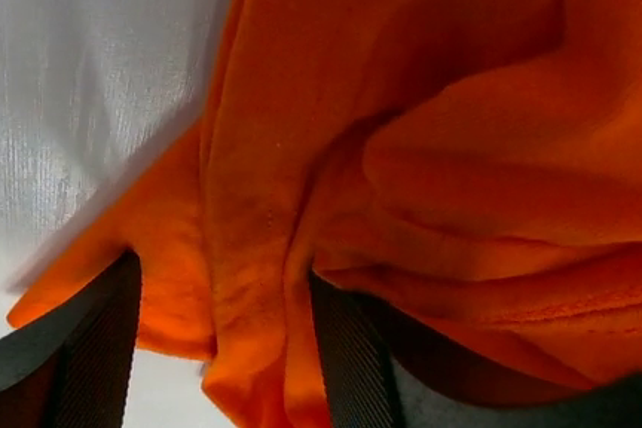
Fingertips: closer than 7 inches to the orange cloth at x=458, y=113? Write 1 for yes and 0 for no.
1
